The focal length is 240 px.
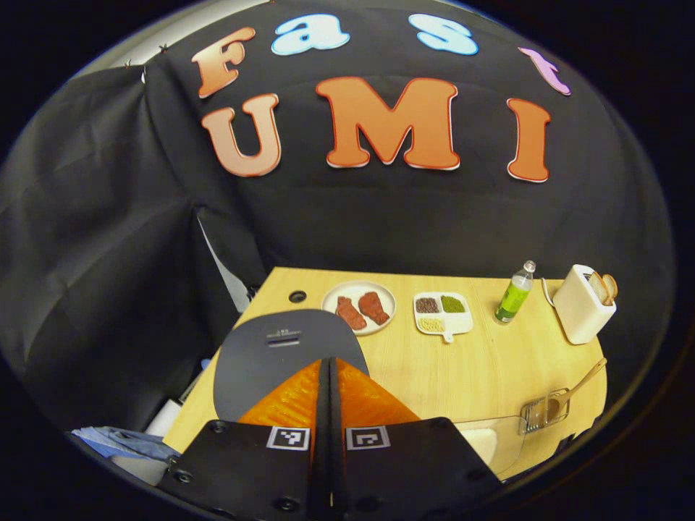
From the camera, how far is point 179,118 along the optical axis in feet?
1.76

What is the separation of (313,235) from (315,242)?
31mm

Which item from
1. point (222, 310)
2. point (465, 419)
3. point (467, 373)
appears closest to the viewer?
point (465, 419)

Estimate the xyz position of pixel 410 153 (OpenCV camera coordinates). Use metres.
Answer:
(0.161, -0.301, 0.506)

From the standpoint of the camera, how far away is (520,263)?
1.959ft

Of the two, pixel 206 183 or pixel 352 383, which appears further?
pixel 206 183

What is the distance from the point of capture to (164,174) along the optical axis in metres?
0.63

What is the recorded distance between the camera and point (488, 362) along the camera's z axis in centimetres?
41.2

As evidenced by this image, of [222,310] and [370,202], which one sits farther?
[222,310]

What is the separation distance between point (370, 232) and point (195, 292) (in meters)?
0.82

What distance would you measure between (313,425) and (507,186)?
0.69 meters

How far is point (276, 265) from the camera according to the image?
0.91 meters

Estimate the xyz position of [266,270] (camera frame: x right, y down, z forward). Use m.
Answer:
(-0.374, 0.051, 1.027)

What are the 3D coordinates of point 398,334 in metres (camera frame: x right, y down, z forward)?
(0.125, 0.199, 0.518)

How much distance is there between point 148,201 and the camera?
0.58m

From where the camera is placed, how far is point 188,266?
821 mm

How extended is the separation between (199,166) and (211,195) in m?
0.15

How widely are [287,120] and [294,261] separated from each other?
560mm

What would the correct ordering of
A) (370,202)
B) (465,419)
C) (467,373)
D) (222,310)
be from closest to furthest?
(465,419), (467,373), (370,202), (222,310)

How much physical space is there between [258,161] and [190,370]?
109.6cm

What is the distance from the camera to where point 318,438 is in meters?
0.06

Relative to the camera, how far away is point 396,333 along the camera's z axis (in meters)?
0.52

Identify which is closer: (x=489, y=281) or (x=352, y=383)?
(x=352, y=383)
